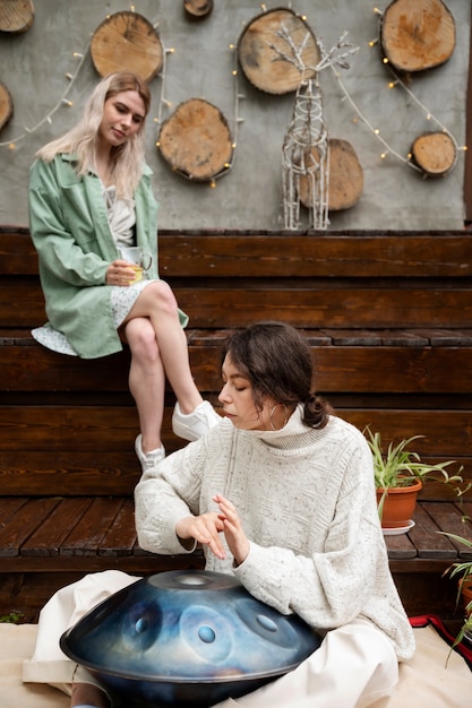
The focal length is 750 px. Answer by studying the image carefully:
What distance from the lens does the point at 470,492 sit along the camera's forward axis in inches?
102

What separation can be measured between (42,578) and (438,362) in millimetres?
1469

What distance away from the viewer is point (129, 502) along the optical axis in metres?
2.57

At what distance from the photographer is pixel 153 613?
56.4 inches

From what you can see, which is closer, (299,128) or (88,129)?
(88,129)

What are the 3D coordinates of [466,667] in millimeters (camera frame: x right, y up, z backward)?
(553, -753, -1805)

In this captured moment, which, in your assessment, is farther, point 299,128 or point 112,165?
point 299,128

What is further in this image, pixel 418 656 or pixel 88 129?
pixel 88 129

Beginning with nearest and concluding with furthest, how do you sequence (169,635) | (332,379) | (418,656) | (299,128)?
(169,635)
(418,656)
(332,379)
(299,128)

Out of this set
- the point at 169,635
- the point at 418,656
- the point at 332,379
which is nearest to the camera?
the point at 169,635

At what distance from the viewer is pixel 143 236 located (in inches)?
113

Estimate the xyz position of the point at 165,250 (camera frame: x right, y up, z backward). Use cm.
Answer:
(-31, 46, -334)

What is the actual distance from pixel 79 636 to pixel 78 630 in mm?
27

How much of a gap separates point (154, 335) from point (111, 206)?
25.2 inches

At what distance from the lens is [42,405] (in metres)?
2.66

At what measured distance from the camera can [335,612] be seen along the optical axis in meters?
1.51

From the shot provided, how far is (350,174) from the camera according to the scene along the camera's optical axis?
4324 millimetres

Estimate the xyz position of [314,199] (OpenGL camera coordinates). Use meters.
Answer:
(0.42, 0.84, -4.08)

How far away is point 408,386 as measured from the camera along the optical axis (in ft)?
8.54

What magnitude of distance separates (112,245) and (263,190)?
1.86 m

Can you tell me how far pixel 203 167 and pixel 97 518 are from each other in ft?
8.33

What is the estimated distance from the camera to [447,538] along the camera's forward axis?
7.19ft

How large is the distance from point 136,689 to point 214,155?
342 cm
